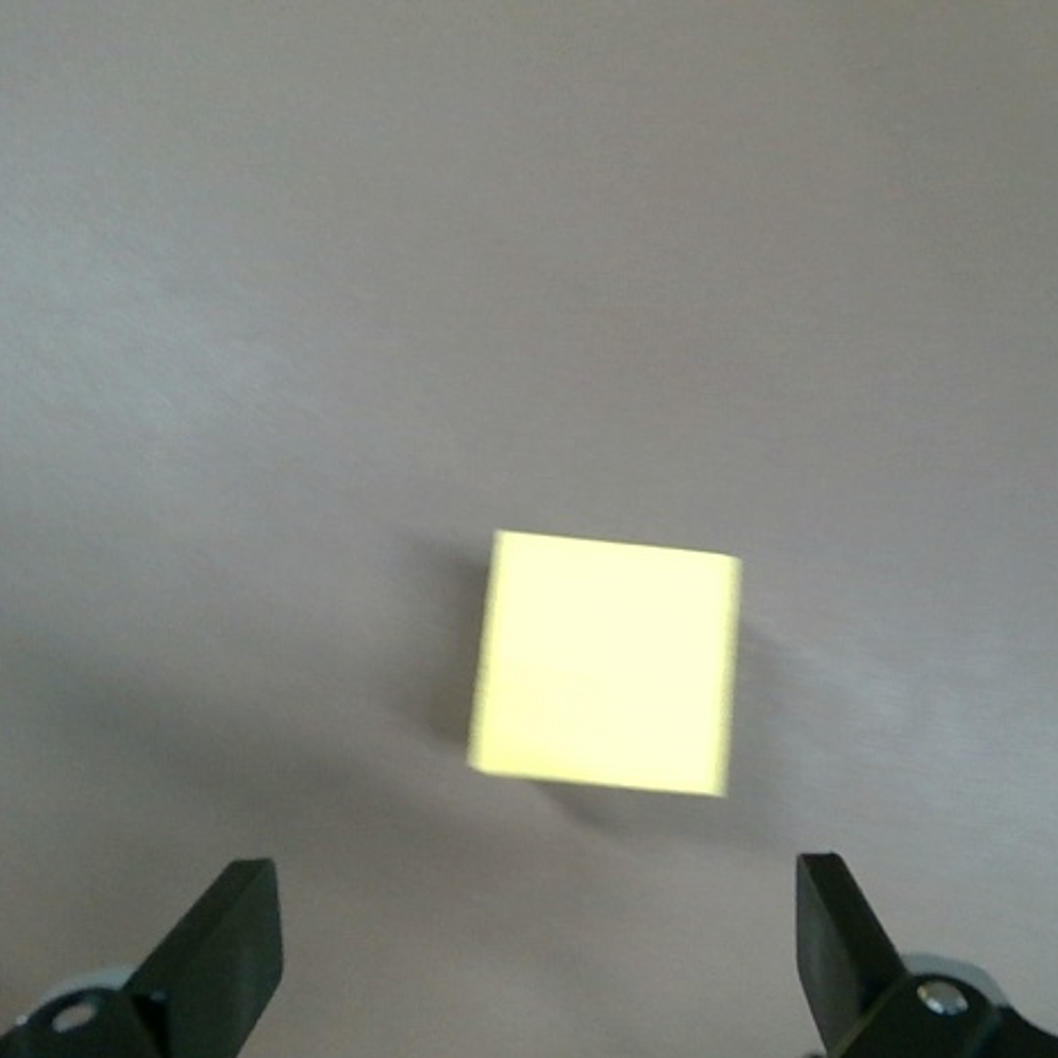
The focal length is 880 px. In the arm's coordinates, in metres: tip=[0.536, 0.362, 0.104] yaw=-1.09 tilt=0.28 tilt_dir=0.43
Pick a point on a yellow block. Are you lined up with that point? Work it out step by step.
Yellow block: pixel (605, 686)
Going straight down, the gripper lands at: (556, 800)
Gap right in the image ≈ 0.014 m
Gap up in the image ≈ 0.035 m
Image right, in the arm's axes = (cos(yaw), sin(yaw)) = (cos(-1.09), sin(-1.09)) = (0.462, -0.887)
Image up, in the arm's axes = (-sin(yaw), cos(yaw)) = (0.887, 0.462)
Move = gap right × image right + gap up × image up = 0.014 × (0.462, -0.887) + 0.035 × (0.887, 0.462) = (0.038, 0.004) m
Target = tip + move = (0.536, 0.362) + (0.038, 0.004) = (0.574, 0.366) m
Length of the move = √(0.038² + 0.004²) = 0.038 m
Lined up (within 0.02 m)? 0.038 ≥ 0.02, so no
